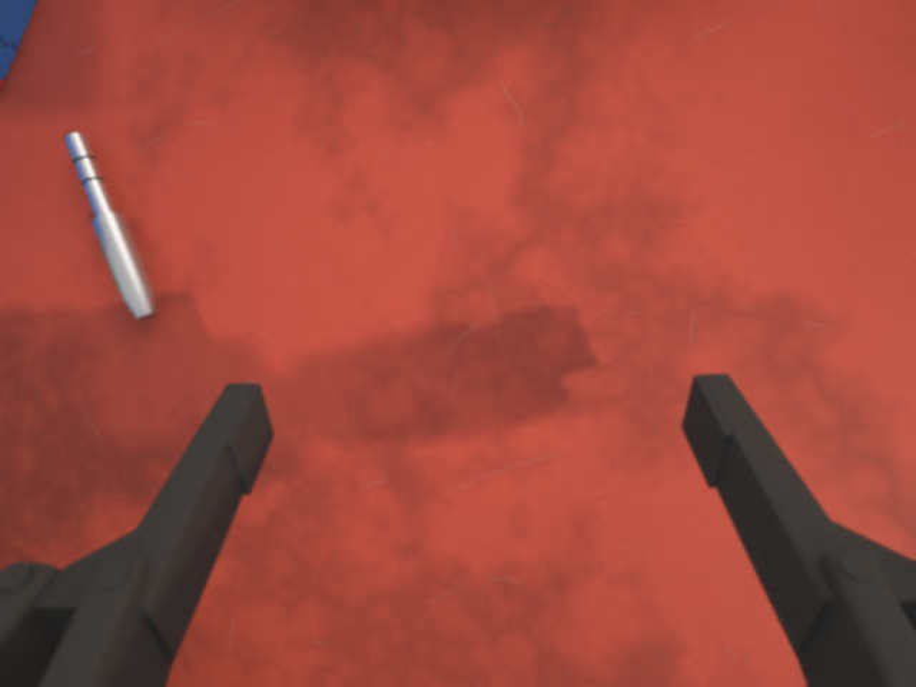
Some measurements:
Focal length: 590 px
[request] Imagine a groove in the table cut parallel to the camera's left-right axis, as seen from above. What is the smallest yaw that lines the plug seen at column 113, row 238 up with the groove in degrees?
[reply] 66
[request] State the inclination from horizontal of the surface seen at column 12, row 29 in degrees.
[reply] 79
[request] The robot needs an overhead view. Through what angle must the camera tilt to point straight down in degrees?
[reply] 10
